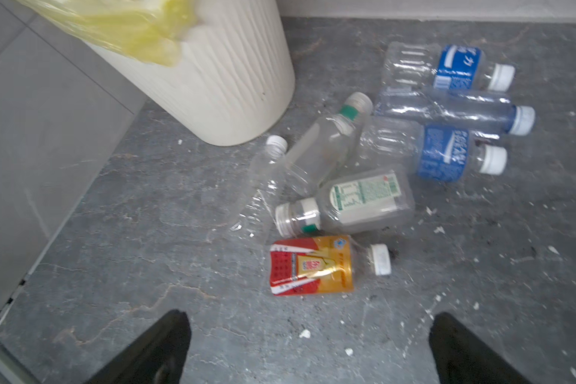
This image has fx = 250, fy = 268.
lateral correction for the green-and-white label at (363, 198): right
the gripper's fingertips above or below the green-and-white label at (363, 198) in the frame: below
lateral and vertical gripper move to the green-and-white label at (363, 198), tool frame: 6.3 centimeters to the right, 5.7 centimeters down
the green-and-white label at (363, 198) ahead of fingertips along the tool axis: 18.0 centimeters
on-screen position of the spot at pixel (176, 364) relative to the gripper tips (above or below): below
